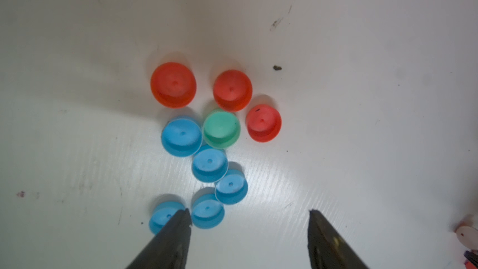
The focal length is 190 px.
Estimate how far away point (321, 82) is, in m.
0.144
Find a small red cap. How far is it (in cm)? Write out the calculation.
Position in the image: (172, 78)
Edges: (163, 104), (183, 65)
Size in pixels = sqrt((183 - 163)^2 + (104 - 65)^2) = 44 px
Physical size ≈ 2.6 cm
Distance from the camera = focal length * physical size / size in pixels = 190 * 2.6 / 44 = 11.2 cm
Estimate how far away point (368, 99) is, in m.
0.160
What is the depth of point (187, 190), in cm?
14.5
